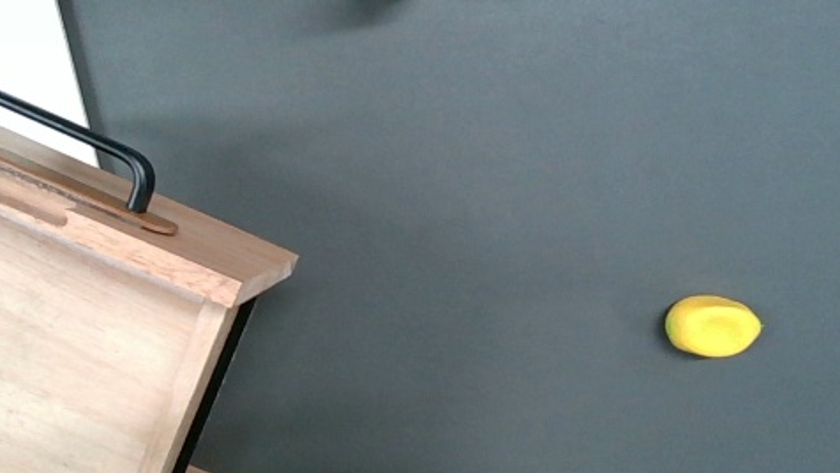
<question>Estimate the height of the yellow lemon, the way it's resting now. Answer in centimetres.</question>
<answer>About 4 centimeters.</answer>
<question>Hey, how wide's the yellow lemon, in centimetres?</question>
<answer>About 6 centimeters.</answer>
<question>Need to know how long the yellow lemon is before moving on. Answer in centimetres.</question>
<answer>About 9 centimeters.</answer>
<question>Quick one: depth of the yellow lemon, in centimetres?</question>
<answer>About 62 centimeters.</answer>
